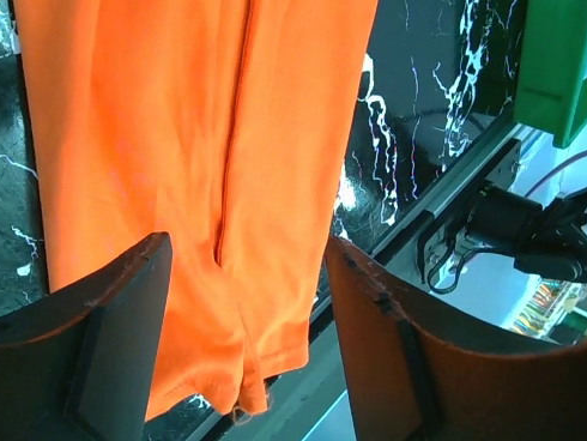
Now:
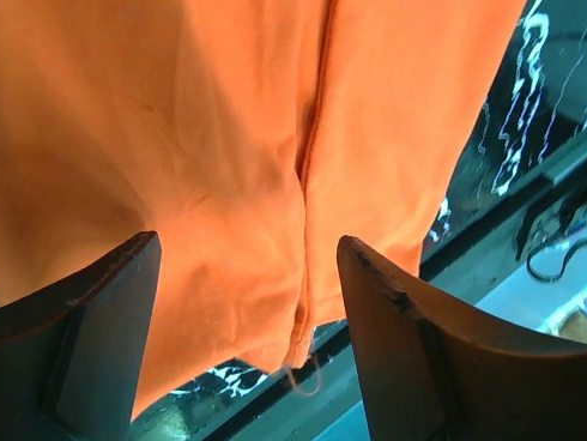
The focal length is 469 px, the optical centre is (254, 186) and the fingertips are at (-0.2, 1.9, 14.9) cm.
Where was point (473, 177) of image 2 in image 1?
[362, 211]
